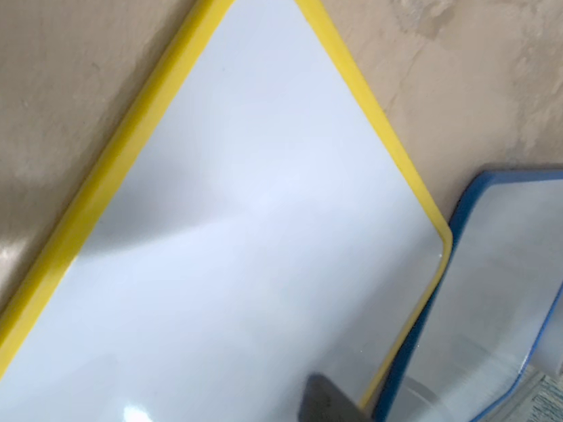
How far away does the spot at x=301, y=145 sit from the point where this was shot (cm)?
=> 13.1 centimetres
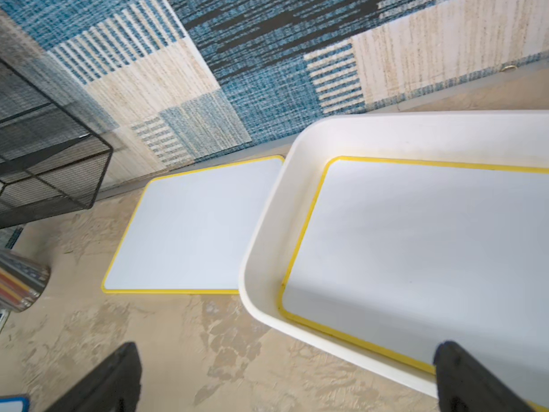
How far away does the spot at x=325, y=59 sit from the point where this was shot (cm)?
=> 43.5 centimetres
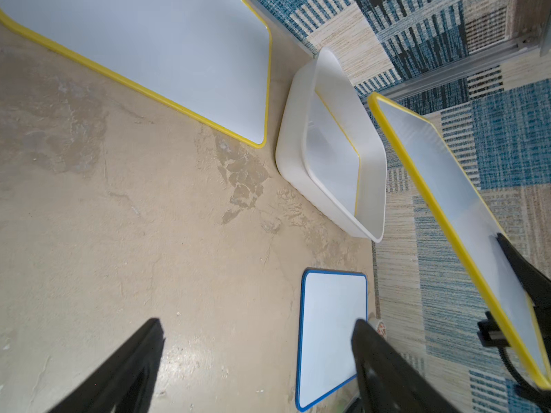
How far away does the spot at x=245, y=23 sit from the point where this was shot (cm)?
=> 34.5 centimetres
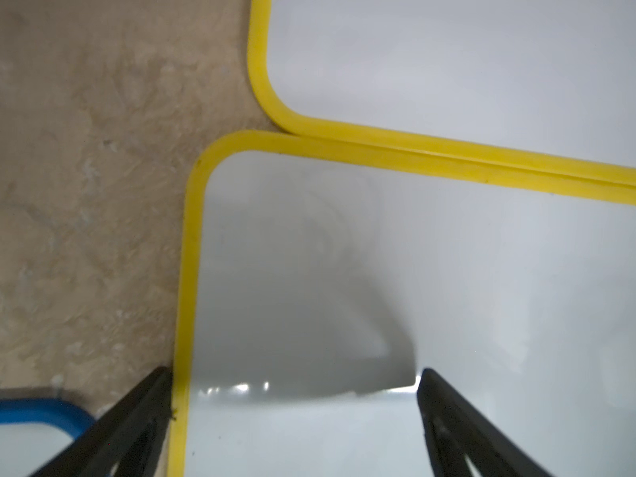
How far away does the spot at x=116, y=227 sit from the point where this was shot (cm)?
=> 8.1 centimetres
